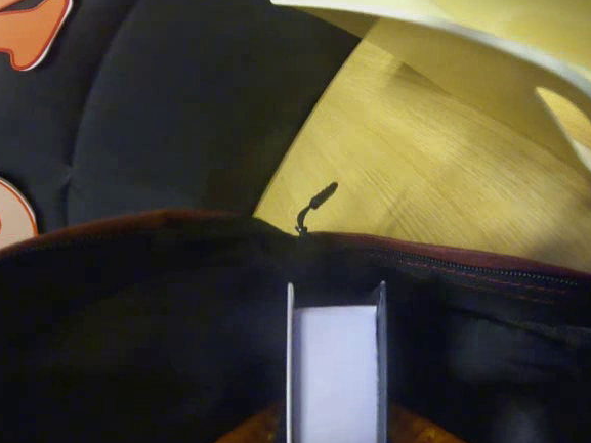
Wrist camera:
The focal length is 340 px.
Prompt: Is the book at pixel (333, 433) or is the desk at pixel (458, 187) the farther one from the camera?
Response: desk

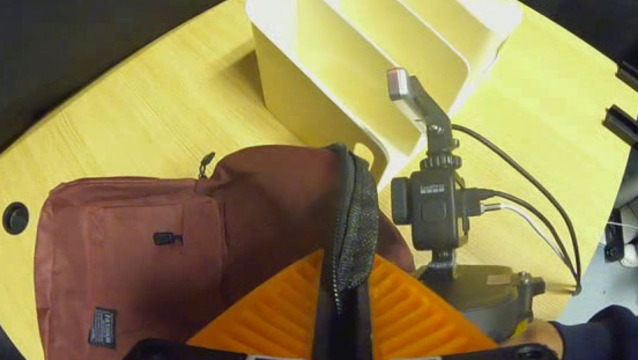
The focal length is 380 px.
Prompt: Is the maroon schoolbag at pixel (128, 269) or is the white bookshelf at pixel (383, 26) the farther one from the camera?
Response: white bookshelf

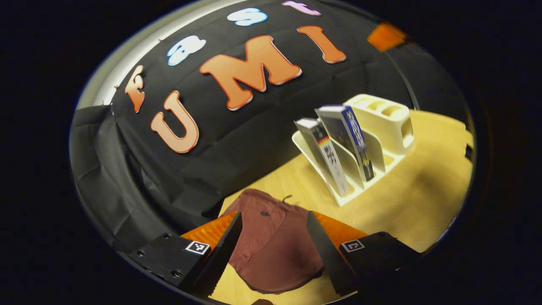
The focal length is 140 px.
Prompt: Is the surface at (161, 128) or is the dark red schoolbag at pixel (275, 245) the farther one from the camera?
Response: surface at (161, 128)

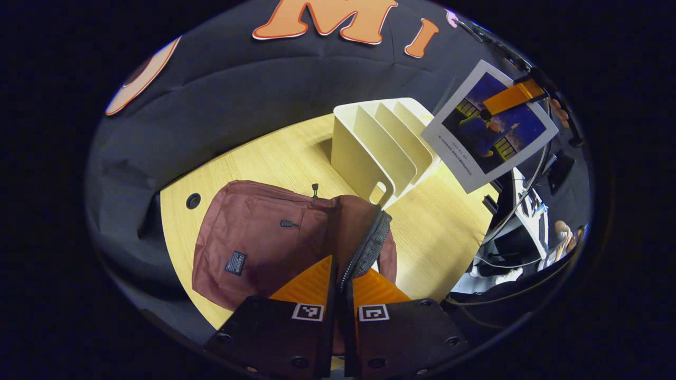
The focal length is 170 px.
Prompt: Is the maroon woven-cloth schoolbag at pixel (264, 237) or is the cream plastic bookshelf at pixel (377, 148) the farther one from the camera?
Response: cream plastic bookshelf

